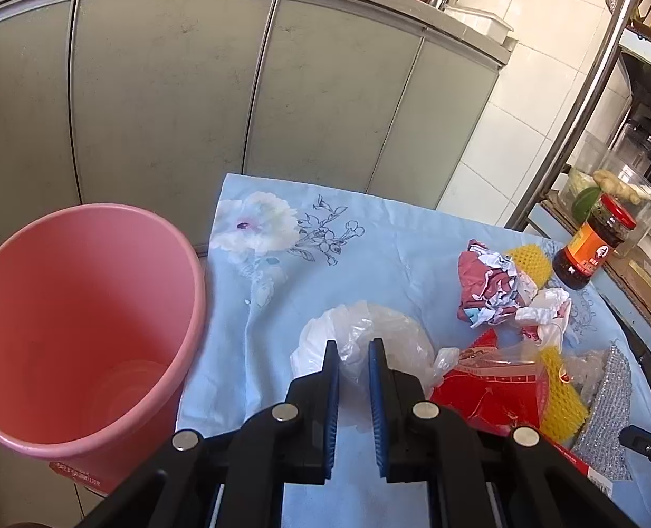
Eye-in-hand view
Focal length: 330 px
> Range to point (256,294), in mm?
225 mm
> Distance of point (77,257) relative to point (533,261), in mm?
504 mm
> What's the range from the camera to point (497,261), in mm?
236 mm
> From this vantage point, how far off is point (533,261), in mm?
337 mm
> Is point (252,84) further back in the scene than point (77,257)?
yes
> Length of the straight line joining point (252,84) and point (497,261), in mm?
597 mm
> is the camera less than 2000 mm away from point (449,165)
yes
> Please give distance of point (257,407) from point (256,294). (in mm)
82 mm
